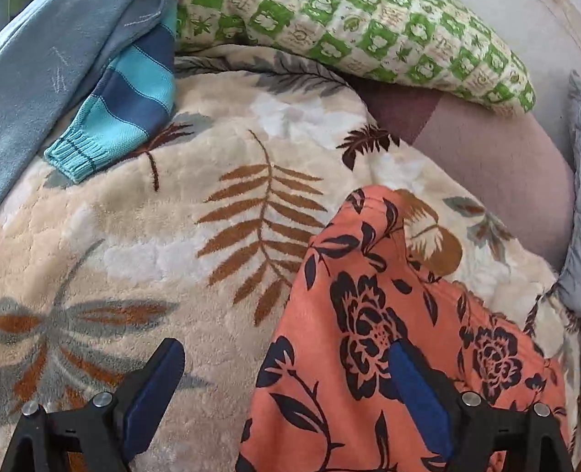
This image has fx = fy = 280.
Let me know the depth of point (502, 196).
15.5 inches
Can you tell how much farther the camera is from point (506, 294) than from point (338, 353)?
6.6 inches
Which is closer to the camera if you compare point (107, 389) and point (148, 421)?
point (148, 421)
